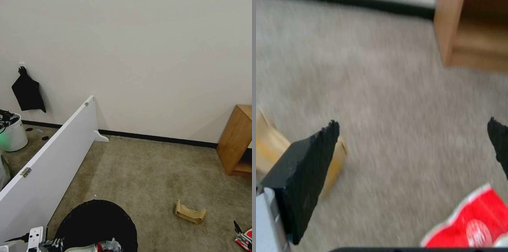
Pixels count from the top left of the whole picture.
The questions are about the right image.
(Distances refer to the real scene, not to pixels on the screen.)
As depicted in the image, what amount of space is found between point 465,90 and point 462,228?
1.182 feet

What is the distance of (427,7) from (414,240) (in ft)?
2.534

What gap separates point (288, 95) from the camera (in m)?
0.491

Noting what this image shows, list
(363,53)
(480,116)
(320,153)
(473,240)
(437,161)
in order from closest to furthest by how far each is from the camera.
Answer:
(320,153), (473,240), (437,161), (480,116), (363,53)

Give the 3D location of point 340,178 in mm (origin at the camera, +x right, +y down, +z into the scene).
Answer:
(-80, 75, 362)

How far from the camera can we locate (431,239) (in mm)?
278

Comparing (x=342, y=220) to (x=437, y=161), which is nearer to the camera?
(x=342, y=220)

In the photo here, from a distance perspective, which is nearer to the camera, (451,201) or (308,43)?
(451,201)

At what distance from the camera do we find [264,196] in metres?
0.068

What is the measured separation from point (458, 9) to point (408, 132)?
32.3cm

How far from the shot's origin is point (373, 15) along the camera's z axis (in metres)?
0.829

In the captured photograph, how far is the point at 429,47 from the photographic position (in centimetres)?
69.3

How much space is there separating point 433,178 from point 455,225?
0.089 metres

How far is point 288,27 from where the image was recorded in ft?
2.314

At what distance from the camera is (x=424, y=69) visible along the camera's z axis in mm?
603

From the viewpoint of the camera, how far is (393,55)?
646 mm

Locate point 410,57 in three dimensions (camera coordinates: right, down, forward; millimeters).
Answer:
(102, -184, 646)

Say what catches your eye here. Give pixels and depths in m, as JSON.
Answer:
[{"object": "red wrapper", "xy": [478, 222], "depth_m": 0.286}]
